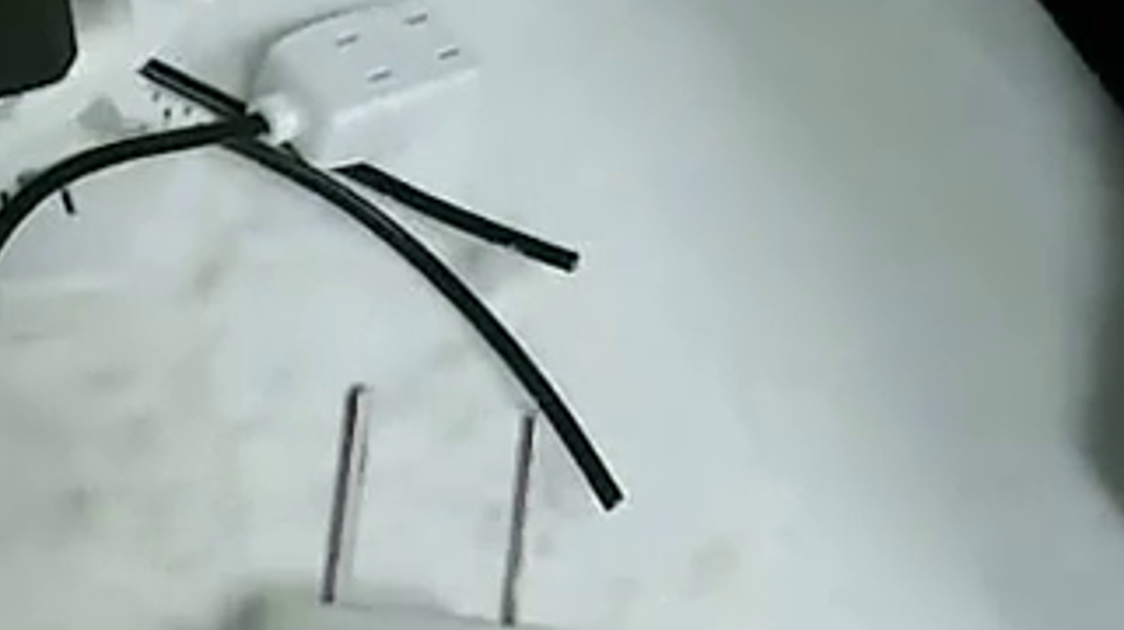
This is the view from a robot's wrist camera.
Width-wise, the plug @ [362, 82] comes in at 3 centimeters.
